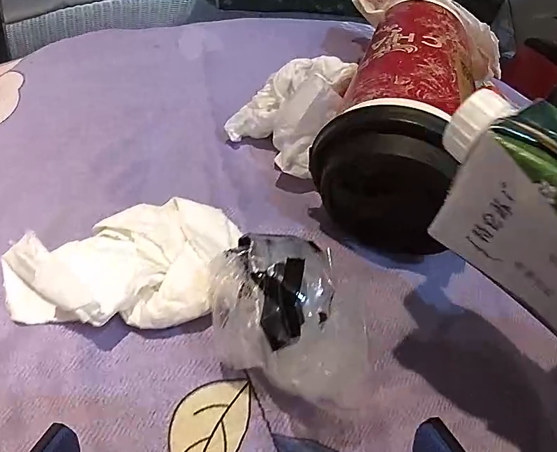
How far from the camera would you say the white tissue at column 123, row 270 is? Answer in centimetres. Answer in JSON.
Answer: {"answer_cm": 17.0}
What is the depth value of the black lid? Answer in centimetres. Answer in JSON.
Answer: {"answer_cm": 18.2}
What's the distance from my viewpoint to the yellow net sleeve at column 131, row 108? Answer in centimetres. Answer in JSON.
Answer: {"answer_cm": null}
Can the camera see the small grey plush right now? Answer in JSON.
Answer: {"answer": false}
